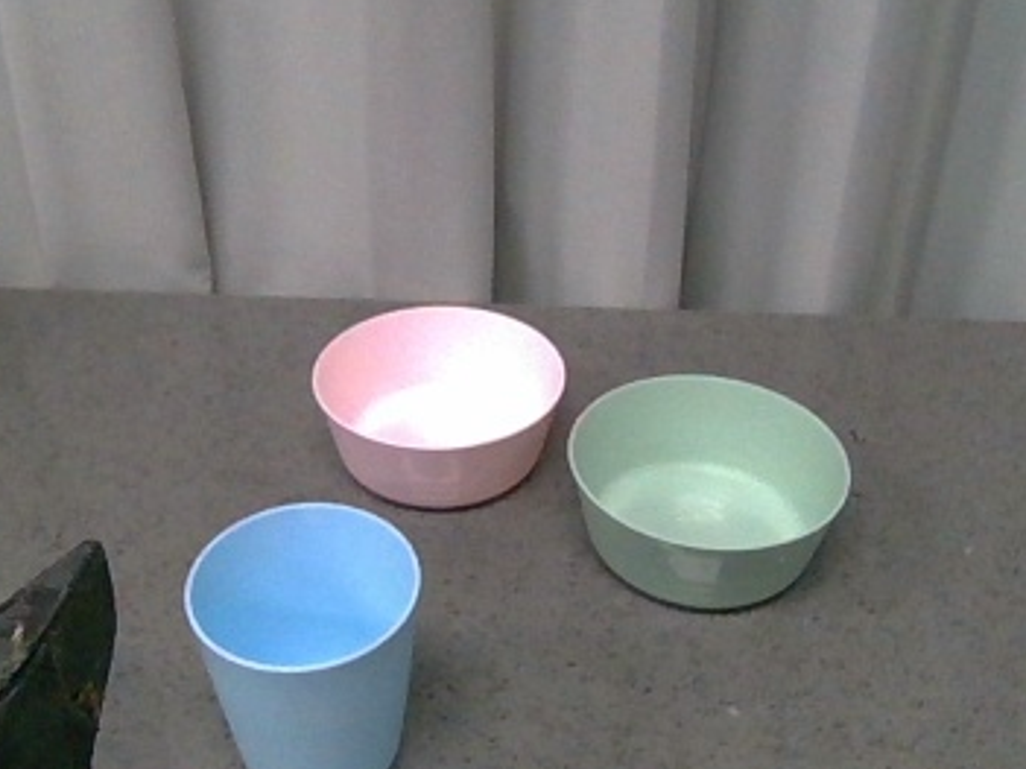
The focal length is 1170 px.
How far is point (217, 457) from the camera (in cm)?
57.4
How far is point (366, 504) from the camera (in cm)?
54.5
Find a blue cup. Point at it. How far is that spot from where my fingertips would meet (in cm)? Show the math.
Where the fingertips would meet: at (564, 574), depth ≈ 10.0 cm
Blue cup: at (305, 589), depth ≈ 42.6 cm
Forward = object depth - fingertip depth = 42.6 - 10.0 = 32.6 cm
Right of the fingertips ≈ -6.9 cm
Down from the fingertips ≈ 7.9 cm
Straight-line distance = √(forward² + right² + down²) = √(32.6² + (-6.9)² + 7.9²) = 34.2 cm
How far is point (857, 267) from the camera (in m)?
0.710
